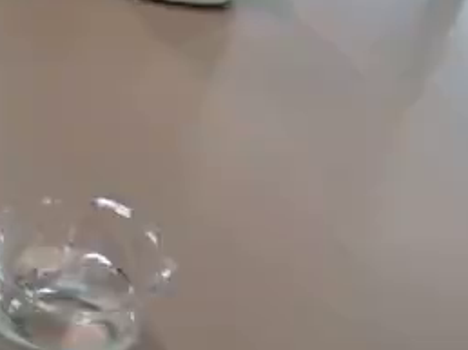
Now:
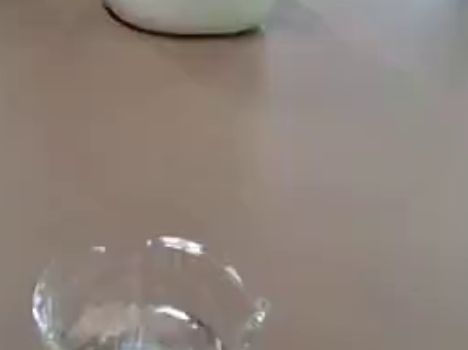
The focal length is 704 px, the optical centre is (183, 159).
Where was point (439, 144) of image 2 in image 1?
[371, 141]
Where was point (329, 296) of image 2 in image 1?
[242, 262]
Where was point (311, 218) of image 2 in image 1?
[241, 192]
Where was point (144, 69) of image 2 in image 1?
[118, 30]
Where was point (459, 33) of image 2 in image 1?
[418, 36]
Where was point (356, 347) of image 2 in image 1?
[255, 307]
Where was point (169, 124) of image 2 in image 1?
[132, 87]
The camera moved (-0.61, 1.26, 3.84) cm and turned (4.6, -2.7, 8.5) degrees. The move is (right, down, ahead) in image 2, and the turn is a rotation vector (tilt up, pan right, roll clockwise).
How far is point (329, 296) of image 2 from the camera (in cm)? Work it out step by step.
In image 1: (242, 262)
Lens distortion: small
Corrected for the turn = (242, 262) rotated by (-4.6, 2.7, -8.5) degrees = (296, 308)
Disparity in x = 296 − 329 = -33 px
Pixels from centre = 296 − 183 = 113 px
Depth = (focal length × move right − pixels from centre × move ahead) ÷ disparity = (704 × (-0.61) − 113 × 3.84) ÷ (-33) = (-429.44 − 433.92) ÷ (-33) = -863.36 ÷ (-33) = 26.2 cm
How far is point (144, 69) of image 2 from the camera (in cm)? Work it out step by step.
In image 1: (118, 30)
Lens distortion: small
Corrected for the turn = (118, 30) rotated by (-4.6, 2.7, -8.5) degrees = (138, 96)
Disparity in y = 96 − 69 = 27 px
Pixels from centre = 96 − 159 = -63 px
Depth = (focal length × move down − pixels from centre × move ahead) ÷ disparity = (704 × 1.26 − (-63) × 3.84) ÷ 27 = (887.04 − (-241.92)) ÷ 27 = 1128.96 ÷ 27 = 41.8 cm
